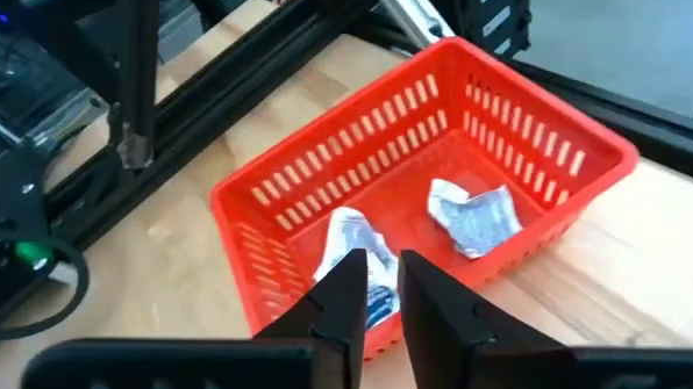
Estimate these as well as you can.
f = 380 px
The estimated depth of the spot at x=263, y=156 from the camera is 19.6 centimeters.
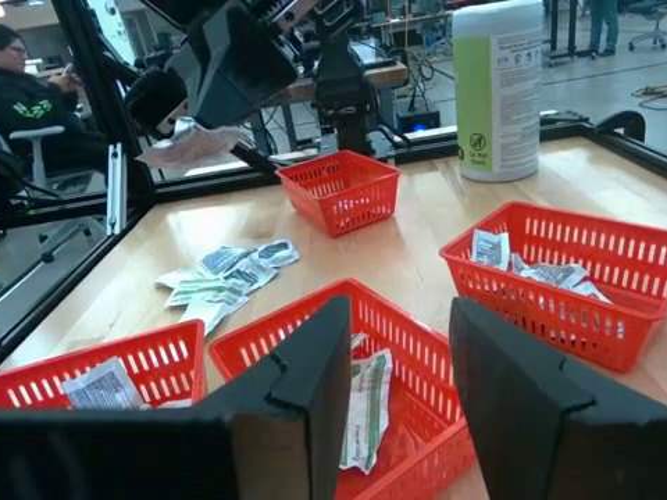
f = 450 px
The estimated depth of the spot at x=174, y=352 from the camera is 32.0 centimeters.
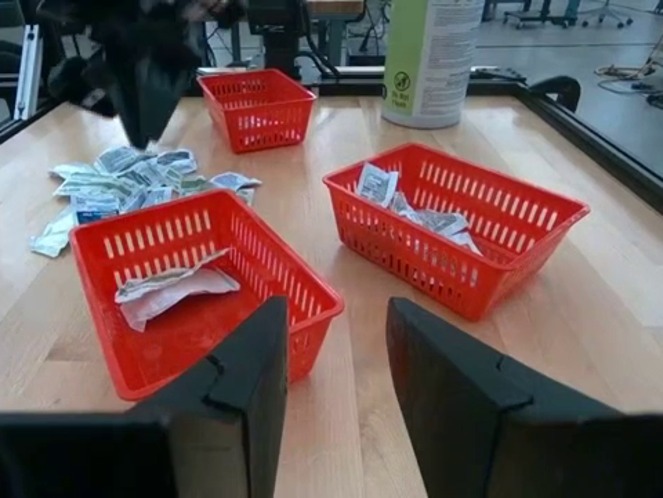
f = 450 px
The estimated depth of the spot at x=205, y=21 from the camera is 33.6 centimeters.
